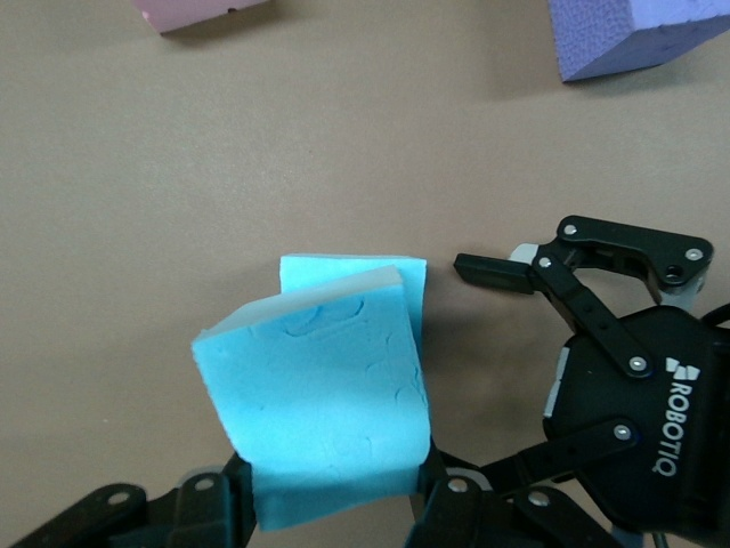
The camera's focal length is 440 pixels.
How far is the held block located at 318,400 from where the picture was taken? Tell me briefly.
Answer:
About 12.5 centimeters from the camera.
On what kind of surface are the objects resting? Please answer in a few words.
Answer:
A plain, brownish-beige surface.
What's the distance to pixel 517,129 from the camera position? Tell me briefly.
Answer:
That's 23.6 centimeters.
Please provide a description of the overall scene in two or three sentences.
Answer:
A black robotic gripper at the bottom of the view is positioned around a light blue block, with another light blue block visible just behind it. A second black gripper enters from the right, and a pink block and a purple block are partly visible along the top edge. Everything is seen against a plain, brownish-beige surface.
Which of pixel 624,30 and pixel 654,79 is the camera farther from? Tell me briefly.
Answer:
Pixel 654,79, I'd say.
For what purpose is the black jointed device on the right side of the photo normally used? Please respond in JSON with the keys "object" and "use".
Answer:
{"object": "robotic gripper", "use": "grasping and holding objects"}
